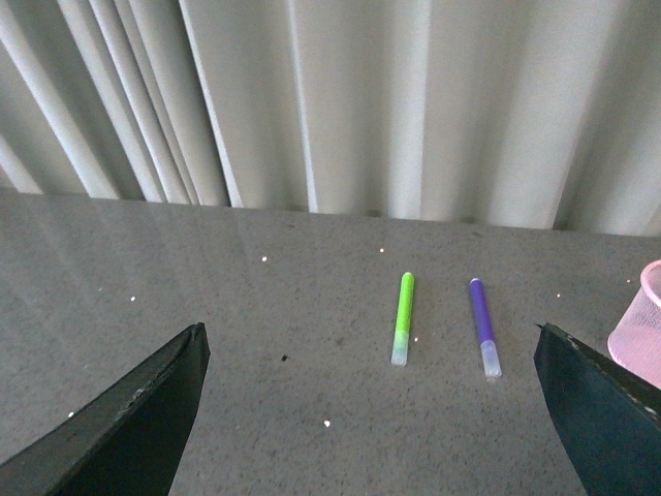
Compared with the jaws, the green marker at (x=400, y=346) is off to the right.
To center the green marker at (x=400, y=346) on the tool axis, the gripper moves 0.07 m right and 0.23 m down.
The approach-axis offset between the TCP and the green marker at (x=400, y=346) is 0.25 m.
